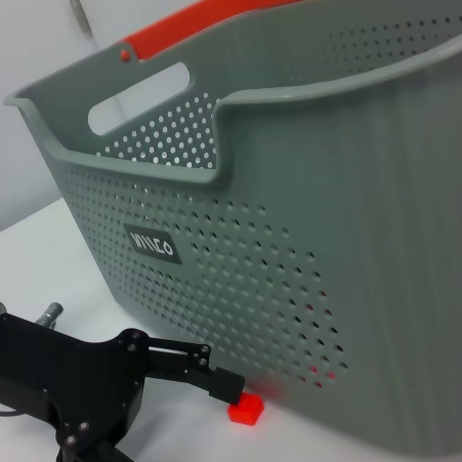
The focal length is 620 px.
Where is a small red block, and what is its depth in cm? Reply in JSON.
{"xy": [247, 411], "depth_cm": 36.2}
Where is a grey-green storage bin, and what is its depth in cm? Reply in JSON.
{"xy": [320, 226], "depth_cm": 25.0}
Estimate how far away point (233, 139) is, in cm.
25.1
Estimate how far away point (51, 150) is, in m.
0.41
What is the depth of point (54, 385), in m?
0.32
